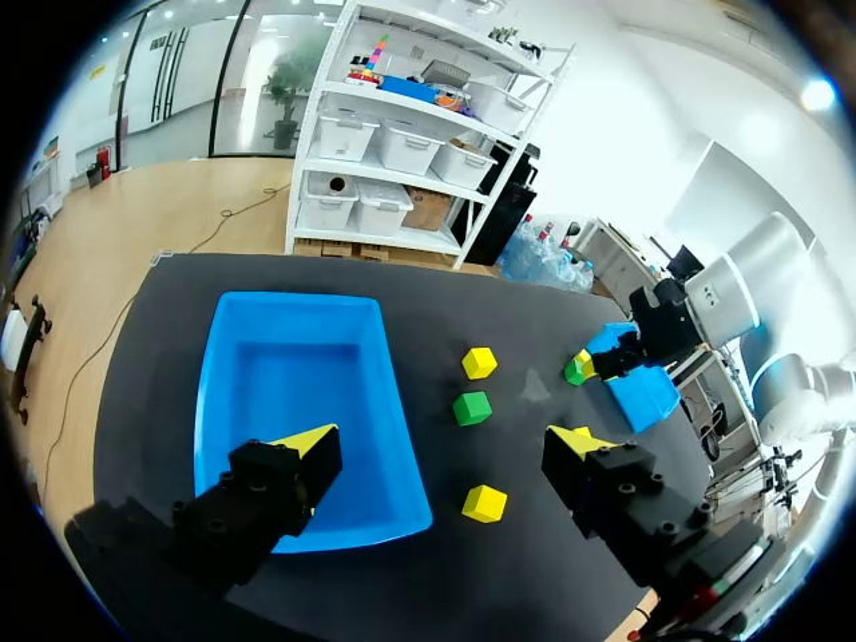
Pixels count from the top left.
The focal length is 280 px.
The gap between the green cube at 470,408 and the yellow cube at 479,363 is 39 millimetres.
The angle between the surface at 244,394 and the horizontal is 2 degrees.
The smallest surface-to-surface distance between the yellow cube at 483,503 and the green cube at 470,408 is 76 millimetres.
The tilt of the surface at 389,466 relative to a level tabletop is 84 degrees.
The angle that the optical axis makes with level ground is 42 degrees.
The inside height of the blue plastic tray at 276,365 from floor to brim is 66 millimetres.
